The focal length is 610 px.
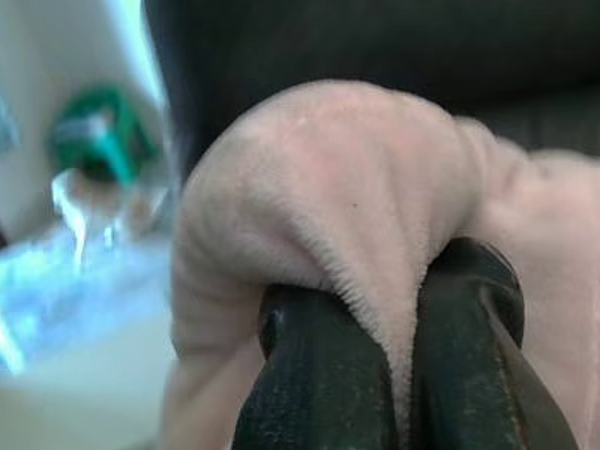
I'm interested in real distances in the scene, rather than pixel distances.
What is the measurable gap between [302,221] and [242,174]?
12 millimetres

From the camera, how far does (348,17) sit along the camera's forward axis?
492 mm

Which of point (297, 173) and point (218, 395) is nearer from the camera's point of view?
point (297, 173)

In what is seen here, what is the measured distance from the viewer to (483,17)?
478mm

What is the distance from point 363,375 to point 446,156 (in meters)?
0.044

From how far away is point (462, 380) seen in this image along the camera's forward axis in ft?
0.194

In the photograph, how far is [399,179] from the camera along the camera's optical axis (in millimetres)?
83

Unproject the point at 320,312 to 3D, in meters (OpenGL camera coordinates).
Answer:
(0.002, -0.010, -0.068)

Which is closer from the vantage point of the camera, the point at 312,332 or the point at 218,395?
the point at 312,332

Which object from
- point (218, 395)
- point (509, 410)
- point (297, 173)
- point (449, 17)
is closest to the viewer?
point (509, 410)

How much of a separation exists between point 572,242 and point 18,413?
0.995 meters

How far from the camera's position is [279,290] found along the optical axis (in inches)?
3.04

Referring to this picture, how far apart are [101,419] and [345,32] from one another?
670mm

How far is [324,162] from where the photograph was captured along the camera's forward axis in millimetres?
78

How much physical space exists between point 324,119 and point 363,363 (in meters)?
0.036

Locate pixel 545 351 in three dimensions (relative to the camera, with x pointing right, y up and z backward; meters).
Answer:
(0.040, -0.021, -0.096)

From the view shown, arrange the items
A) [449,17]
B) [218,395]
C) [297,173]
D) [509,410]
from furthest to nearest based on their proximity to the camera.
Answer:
[449,17]
[218,395]
[297,173]
[509,410]

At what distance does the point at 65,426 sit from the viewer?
0.889 meters

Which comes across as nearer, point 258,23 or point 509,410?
point 509,410

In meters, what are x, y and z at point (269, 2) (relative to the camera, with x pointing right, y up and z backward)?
(-0.025, 0.184, -0.504)

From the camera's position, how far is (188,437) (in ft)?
0.385

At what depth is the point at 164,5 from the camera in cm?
55.0

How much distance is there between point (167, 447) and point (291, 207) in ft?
0.234
